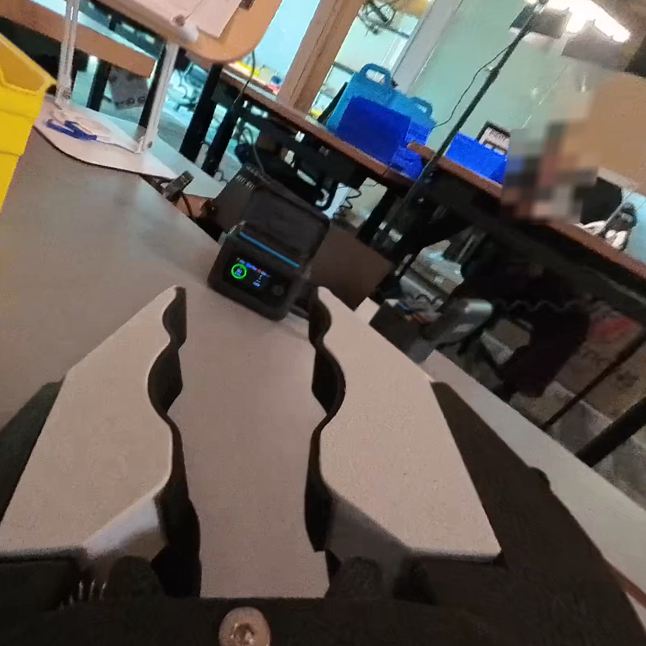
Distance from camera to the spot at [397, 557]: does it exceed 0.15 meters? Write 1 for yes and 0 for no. 0
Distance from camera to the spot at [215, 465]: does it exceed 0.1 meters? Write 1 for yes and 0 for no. 1
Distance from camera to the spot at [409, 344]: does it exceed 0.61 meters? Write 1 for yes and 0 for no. 0
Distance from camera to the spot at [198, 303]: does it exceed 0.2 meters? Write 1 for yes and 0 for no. 1
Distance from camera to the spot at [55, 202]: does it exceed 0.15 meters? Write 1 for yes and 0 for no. 1
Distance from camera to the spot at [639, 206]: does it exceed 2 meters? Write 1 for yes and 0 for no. 1
